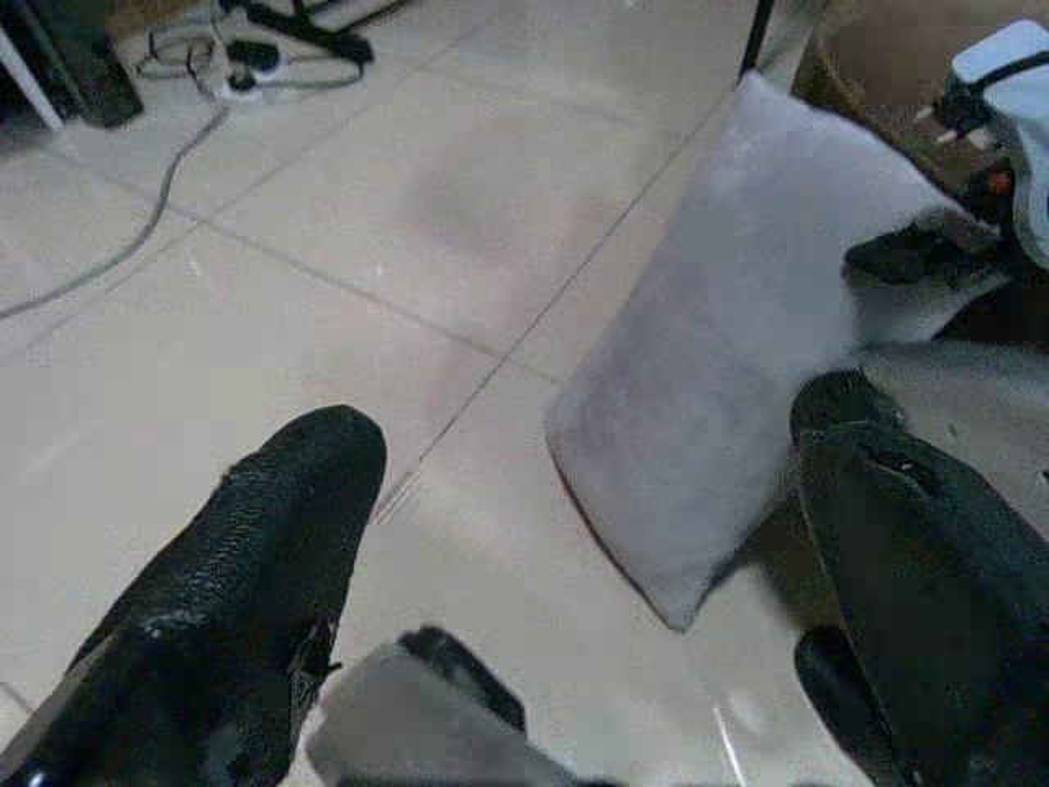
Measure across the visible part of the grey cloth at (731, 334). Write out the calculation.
True span ≈ 39.2 cm
Endpoints: (580, 503), (895, 153)
Apparent span = sqrt((895 - 580)^2 + (503 - 153)^2) = 471 px
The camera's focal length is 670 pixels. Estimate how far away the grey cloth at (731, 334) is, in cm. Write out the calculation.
Distance = focal length * true span / apparent span = 670 * 39.2 / 471 = 55.8 cm
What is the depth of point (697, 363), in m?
0.513
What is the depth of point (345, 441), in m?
0.088
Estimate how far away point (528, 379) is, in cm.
81.4
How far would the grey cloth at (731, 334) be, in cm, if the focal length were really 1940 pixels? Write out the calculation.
Distance = focal length * true span / apparent span = 1940 * 39.2 / 471 = 161.5 cm
